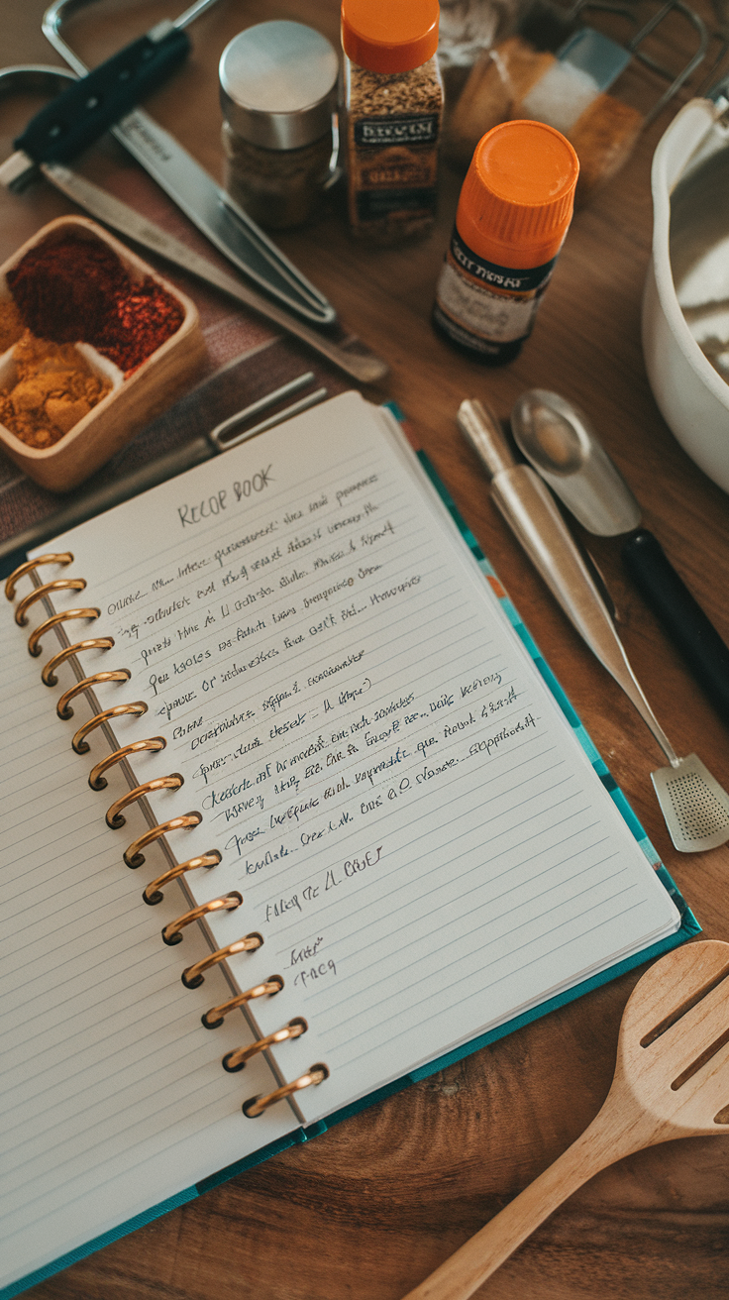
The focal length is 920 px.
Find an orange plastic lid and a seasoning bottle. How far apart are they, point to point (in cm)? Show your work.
Orange plastic lid: pixel (519, 190), depth ≈ 29.1 cm
Seasoning bottle: pixel (506, 238), depth ≈ 29.8 cm
Offset across the image ≈ 1.3 cm
Depth offset = 29.8 - 29.1 = 0.7 cm
Straight-line distance = sqrt(offset across the image^2 + depth offset^2) = sqrt(1.3^2 + 0.7^2) = 1.5 cm
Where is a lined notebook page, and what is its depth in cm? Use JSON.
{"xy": [365, 748], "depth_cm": 31.0}
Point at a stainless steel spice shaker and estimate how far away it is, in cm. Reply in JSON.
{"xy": [277, 120], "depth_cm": 33.0}
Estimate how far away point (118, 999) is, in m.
0.291
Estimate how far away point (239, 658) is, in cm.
31.9
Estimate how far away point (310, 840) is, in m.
0.299
